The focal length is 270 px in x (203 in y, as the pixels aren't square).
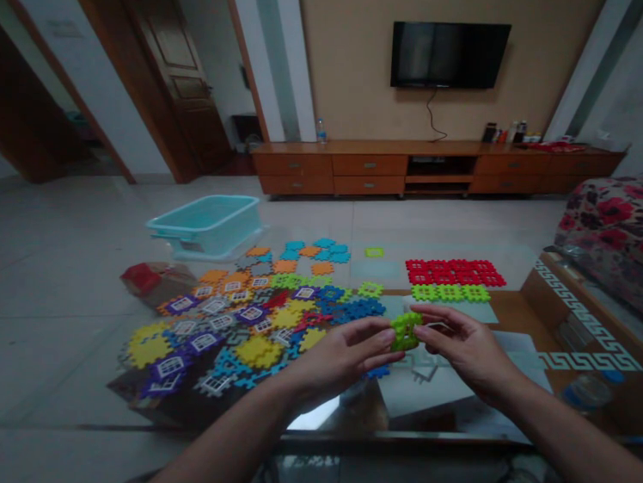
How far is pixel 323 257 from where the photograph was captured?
2.390 ft

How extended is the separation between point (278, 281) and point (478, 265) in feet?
1.600

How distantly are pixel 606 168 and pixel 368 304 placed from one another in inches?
89.11

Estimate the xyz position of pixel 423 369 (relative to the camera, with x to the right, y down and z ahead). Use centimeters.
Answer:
(23.3, 38.3, 59.2)

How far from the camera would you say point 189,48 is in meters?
2.423

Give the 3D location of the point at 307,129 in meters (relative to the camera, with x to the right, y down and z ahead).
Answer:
(-0.095, -1.099, 1.981)

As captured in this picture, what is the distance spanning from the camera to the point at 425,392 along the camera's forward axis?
56.9 cm

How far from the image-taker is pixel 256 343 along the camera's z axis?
1.691 feet

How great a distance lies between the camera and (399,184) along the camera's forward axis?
6.029ft

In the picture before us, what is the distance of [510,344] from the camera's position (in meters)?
0.687

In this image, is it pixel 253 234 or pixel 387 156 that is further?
pixel 387 156

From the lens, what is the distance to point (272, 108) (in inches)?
75.55

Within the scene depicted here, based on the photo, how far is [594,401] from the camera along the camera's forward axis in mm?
502

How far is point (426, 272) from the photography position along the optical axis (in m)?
0.612

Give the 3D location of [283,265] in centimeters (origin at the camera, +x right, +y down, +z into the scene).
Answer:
(-8.9, 7.7, 70.6)

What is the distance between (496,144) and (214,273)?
2320 mm

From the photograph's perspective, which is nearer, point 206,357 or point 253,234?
point 206,357

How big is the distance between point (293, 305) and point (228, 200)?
44.8 cm

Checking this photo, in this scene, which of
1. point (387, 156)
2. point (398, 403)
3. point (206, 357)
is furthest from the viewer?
point (387, 156)

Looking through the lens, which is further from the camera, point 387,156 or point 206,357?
point 387,156

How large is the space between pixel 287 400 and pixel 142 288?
3.746ft

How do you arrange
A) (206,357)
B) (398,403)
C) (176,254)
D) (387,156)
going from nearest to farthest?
(206,357) → (398,403) → (176,254) → (387,156)

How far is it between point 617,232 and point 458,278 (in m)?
0.788
